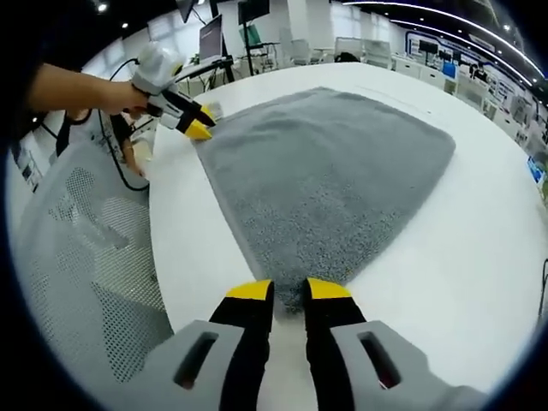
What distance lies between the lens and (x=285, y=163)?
0.693 feet

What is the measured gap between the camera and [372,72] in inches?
23.97

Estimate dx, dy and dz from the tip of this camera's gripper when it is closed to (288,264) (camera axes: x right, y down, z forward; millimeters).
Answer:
(-7, -6, 7)

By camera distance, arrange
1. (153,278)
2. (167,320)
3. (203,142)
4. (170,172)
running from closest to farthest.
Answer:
(167,320), (153,278), (170,172), (203,142)

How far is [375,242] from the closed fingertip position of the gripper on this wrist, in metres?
0.069

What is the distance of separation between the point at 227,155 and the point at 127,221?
17.1 cm

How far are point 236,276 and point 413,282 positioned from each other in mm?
143

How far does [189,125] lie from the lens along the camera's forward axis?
9.85 inches

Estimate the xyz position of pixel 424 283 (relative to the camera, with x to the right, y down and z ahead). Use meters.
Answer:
(0.113, 0.067, 0.101)

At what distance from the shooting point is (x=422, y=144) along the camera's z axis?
8.41 inches

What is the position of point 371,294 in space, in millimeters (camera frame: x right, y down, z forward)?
(64, 69, 109)

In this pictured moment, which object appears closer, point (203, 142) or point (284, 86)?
point (203, 142)

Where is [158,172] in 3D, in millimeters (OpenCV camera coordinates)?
(-208, -47, 251)

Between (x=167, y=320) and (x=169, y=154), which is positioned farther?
(x=169, y=154)

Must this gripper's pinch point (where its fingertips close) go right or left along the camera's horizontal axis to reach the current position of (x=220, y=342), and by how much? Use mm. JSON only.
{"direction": "left", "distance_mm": 34}

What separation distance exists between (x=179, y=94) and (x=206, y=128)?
0.307 ft

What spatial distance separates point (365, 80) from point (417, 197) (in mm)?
548

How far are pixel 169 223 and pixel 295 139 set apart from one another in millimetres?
197

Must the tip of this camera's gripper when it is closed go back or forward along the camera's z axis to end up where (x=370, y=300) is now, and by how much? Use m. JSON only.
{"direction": "back", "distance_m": 0.021}

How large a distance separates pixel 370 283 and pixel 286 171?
143mm

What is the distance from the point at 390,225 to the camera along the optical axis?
0.142m

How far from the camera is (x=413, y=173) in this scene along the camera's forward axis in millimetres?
177

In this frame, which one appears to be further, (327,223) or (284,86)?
(284,86)

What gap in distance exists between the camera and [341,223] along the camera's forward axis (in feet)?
0.495

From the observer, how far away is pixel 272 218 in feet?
0.537

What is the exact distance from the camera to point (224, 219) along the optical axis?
17.1 centimetres

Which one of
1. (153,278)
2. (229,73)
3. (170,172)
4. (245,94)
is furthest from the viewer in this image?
(229,73)
